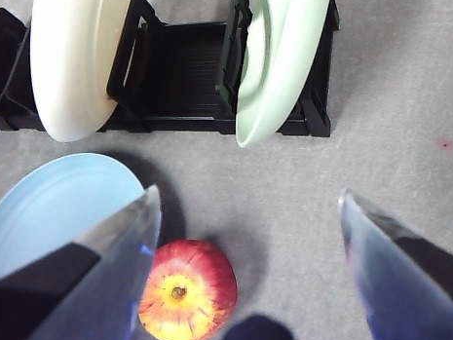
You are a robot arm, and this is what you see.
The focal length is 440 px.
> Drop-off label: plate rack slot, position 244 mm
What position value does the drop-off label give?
The drop-off label gives a position of 244 mm.
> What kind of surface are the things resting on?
A plain grey surface
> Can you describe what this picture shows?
A gripper is held over a grey surface with a red and yellow apple, a light blue plate, and a black rack holding a cream plate and a pale green plate.
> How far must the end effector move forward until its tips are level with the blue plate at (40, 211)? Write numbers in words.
ten inches
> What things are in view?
Apple, three plates, black rack, gripper fingers
